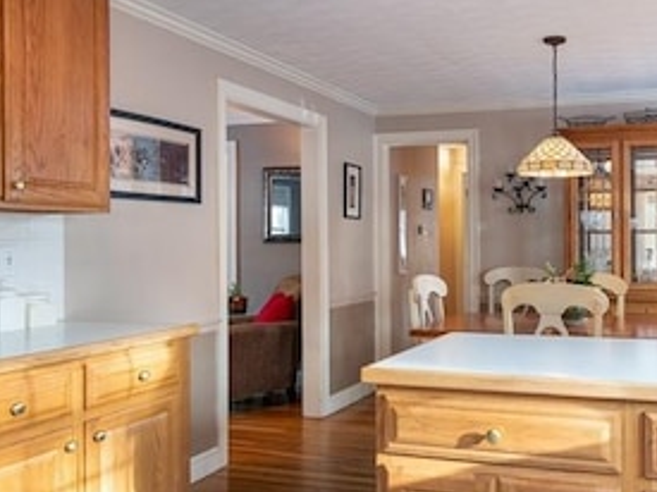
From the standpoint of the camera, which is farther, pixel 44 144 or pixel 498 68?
pixel 498 68

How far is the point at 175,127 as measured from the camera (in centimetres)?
366

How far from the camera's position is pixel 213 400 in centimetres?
391

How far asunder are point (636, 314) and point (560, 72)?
1628mm

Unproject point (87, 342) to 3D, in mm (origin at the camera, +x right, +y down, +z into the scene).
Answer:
(-710, 295, 2374)

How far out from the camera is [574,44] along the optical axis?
144 inches

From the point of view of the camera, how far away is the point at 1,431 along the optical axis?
2107mm

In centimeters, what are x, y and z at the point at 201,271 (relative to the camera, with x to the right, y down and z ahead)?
(-62, 13, 388)

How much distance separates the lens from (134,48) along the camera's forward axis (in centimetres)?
343

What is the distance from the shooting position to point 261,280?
7083 mm

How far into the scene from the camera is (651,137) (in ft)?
14.6

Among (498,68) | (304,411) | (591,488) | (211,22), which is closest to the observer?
(591,488)

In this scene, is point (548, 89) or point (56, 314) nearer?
point (56, 314)

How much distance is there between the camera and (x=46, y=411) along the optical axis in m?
2.23

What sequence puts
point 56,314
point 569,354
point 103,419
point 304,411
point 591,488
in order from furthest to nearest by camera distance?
point 304,411 → point 56,314 → point 103,419 → point 569,354 → point 591,488

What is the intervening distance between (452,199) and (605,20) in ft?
13.9

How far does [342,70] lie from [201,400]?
83.1 inches

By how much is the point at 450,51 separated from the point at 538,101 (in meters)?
1.48

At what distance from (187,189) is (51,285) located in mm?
881

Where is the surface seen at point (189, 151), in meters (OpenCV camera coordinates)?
(-0.66, -0.48, 3.76)

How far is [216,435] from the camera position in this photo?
393cm

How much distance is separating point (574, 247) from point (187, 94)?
8.97 ft

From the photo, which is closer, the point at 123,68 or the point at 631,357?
the point at 631,357
